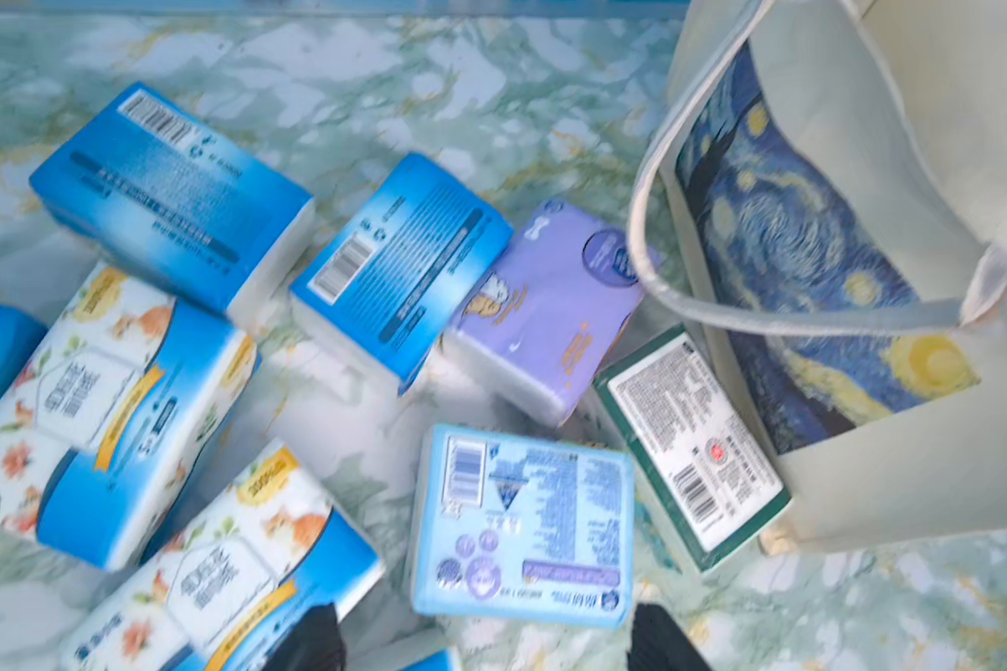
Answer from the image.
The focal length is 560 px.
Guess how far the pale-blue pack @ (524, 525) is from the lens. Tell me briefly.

Looks like 13.6 inches.

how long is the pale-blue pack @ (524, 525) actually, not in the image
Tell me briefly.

Estimated 5.6 inches.

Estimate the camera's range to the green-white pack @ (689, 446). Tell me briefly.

The green-white pack @ (689, 446) sits about 15.4 inches away.

